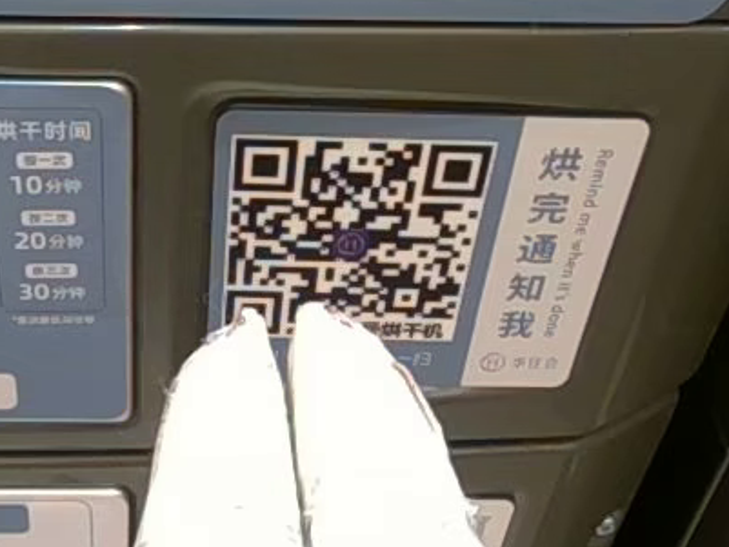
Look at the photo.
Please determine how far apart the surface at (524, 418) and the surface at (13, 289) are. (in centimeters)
Best guess: 15.2 centimeters.

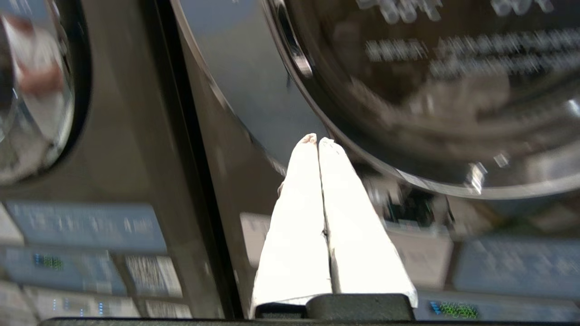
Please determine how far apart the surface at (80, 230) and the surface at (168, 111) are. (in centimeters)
Best guess: 29.8 centimeters.

